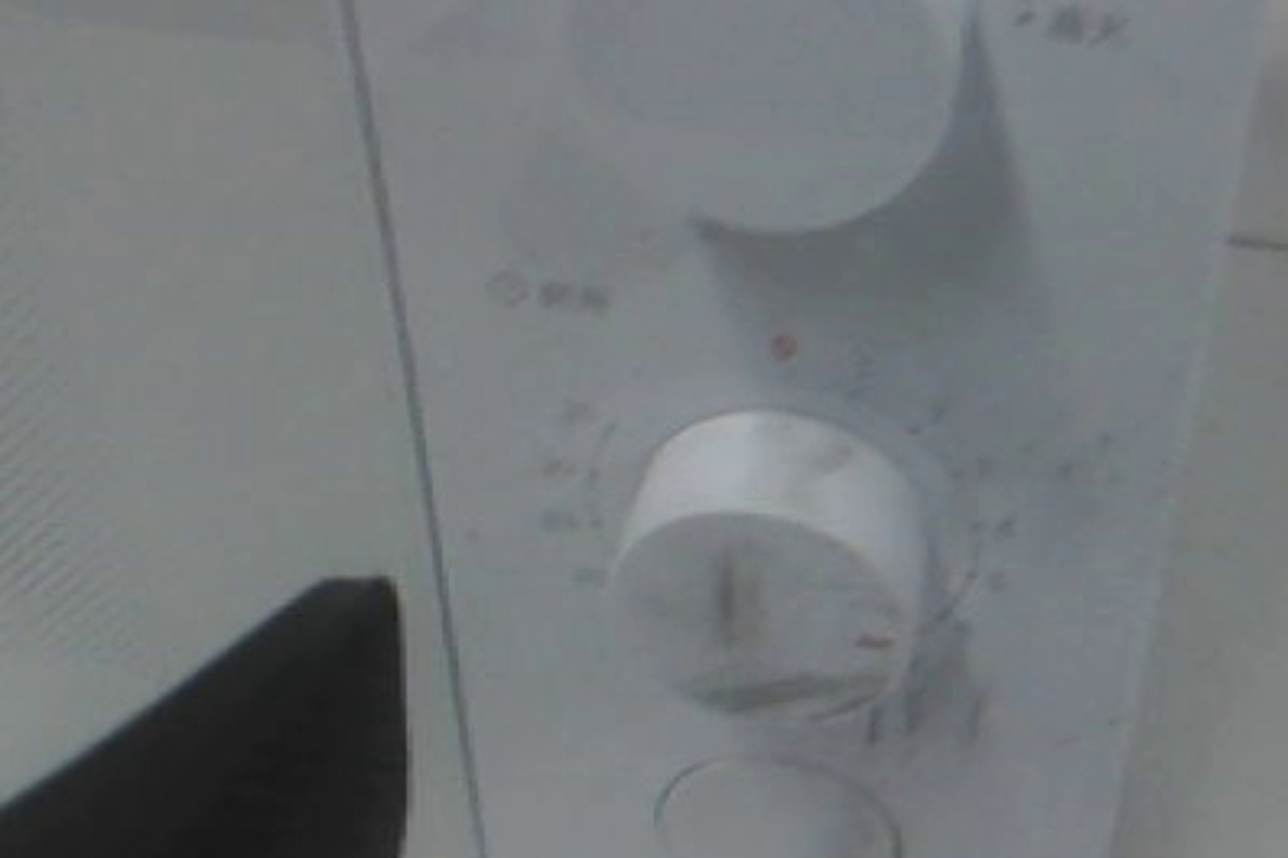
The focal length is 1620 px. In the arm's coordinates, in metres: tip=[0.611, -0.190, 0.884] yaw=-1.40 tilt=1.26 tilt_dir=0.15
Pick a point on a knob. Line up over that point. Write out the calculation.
Knob: at (769, 11)
Spot straight below the gripper: below the image
Offset right in the image ≈ -0.011 m
Offset up in the image ≈ 0.053 m
Image right, in the arm's axes = (cos(yaw), sin(yaw)) = (cos(-1.40), sin(-1.40)) = (0.170, -0.985)
Image up, in the arm's axes = (-sin(yaw), cos(yaw)) = (0.985, 0.170)
Move = offset right · image right + offset up · image up = -0.011 · (0.170, -0.985) + 0.053 · (0.985, 0.170) = (0.050, 0.020) m
Goal = tip + move = (0.611, -0.190) + (0.050, 0.020) = (0.661, -0.170) m
Distance to move = √(0.050² + 0.020²) = 0.054 m
Lined up to begin with (within 0.02 m)? 0.054 ≥ 0.02, so no
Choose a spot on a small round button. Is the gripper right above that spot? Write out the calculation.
Small round button: at (778, 836)
Spot straight below the gripper: below the image
Offset right in the image ≈ -0.004 m
Offset up in the image ≈ 0.060 m
Image right, in the arm's axes = (cos(yaw), sin(yaw)) = (cos(-1.40), sin(-1.40)) = (0.170, -0.985)
Image up, in the arm's axes = (-sin(yaw), cos(yaw)) = (0.985, 0.170)
Move = offset right · image right + offset up · image up = -0.004 · (0.170, -0.985) + 0.060 · (0.985, 0.170) = (0.058, 0.014) m
Goal = tip + move = (0.611, -0.190) + (0.058, 0.014) = (0.669, -0.176) m
Distance to move = √(0.058² + 0.014²) = 0.060 m
Lined up (within 0.02 m)? 0.060 ≥ 0.02, so no
